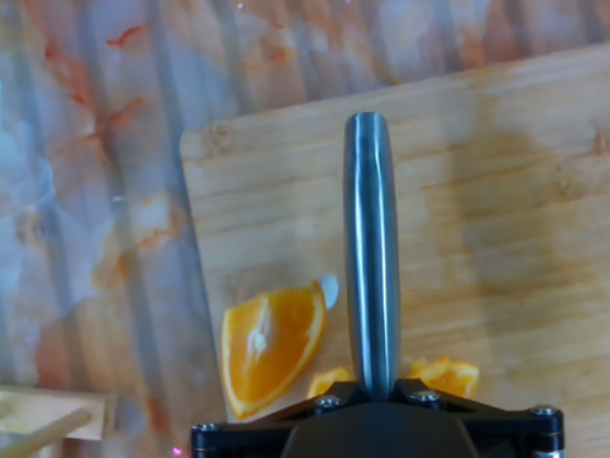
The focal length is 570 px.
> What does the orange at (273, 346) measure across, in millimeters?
That'd be about 49 mm.
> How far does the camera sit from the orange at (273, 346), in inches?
10.7 in or so.
